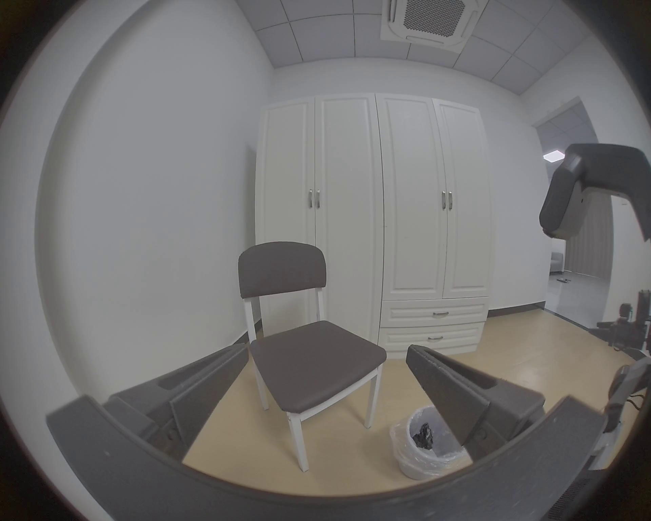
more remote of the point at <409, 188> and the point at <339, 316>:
point at <339, 316>
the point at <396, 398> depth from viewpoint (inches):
29.1
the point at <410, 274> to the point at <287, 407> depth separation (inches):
25.7
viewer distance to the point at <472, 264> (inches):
35.9
